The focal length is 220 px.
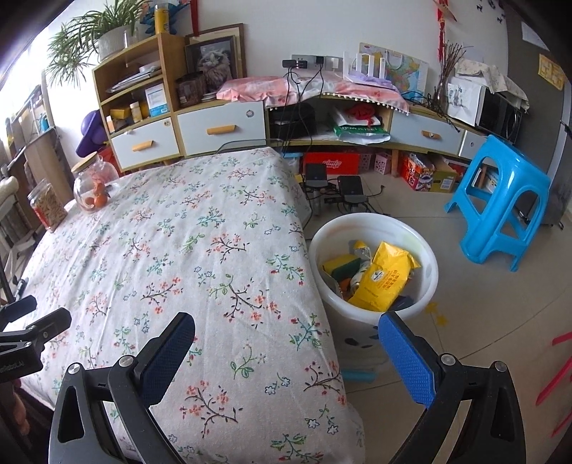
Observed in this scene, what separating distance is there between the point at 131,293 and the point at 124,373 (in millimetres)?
234

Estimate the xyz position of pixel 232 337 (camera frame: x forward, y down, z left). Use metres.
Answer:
(0.199, 0.084, 0.053)

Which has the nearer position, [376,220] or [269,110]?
[376,220]

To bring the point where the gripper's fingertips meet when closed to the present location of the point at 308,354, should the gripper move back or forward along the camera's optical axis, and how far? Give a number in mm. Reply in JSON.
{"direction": "forward", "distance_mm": 56}

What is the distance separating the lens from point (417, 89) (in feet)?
2.68

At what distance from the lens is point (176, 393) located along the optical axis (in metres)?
0.15

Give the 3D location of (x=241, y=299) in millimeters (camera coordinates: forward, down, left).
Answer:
(230, 51, 50)

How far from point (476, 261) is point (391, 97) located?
30.35 inches

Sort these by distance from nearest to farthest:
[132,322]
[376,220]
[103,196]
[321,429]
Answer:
1. [321,429]
2. [132,322]
3. [376,220]
4. [103,196]

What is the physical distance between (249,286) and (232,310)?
0.04 meters

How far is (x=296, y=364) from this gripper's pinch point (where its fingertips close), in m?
0.08

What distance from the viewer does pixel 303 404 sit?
152 mm

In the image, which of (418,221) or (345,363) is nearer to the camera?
(345,363)

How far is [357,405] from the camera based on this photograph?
15.30 inches

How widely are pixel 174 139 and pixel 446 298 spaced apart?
3.941ft

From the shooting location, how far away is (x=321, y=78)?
2.321 ft

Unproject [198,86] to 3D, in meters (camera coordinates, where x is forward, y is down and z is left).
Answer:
(0.724, -0.741, 0.400)

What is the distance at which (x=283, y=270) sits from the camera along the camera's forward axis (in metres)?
0.26

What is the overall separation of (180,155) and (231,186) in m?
0.67

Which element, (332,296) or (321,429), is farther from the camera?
(332,296)

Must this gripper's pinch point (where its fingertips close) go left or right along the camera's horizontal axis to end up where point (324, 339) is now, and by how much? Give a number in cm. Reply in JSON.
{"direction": "right", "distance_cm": 3.4}

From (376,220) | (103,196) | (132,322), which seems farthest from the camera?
(103,196)

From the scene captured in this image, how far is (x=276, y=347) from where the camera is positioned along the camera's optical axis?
0.19 meters

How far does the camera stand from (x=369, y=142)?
82.3 cm

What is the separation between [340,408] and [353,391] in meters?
0.34

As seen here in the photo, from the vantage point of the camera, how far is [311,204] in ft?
2.67

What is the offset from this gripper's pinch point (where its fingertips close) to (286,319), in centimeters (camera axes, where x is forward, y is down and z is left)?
(8.2, 3.1, 0.2)
